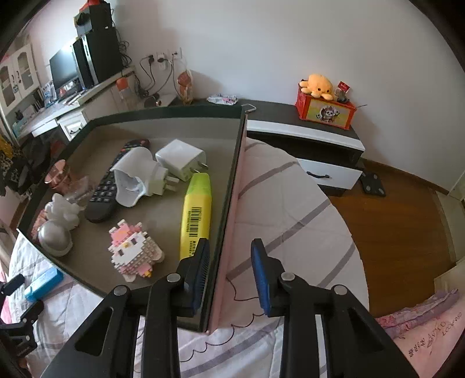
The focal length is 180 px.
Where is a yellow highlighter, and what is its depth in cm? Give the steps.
Position in the image: (197, 200)
Opposite edges: (182, 215), (210, 217)
Apparent size = √((210 - 182)² + (217 - 215)²) = 28 px
True size ≈ 2.6 cm
Depth = focal length × true size / apparent size = 180 × 2.6 / 28 = 16.7 cm
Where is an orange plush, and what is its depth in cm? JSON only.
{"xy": [318, 85], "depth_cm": 69.9}
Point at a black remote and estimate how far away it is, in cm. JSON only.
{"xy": [100, 208], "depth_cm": 16.1}
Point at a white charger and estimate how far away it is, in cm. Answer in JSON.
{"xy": [183, 159], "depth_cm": 19.2}
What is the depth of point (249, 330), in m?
0.11
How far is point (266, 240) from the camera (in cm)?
15.9
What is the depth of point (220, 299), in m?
0.12
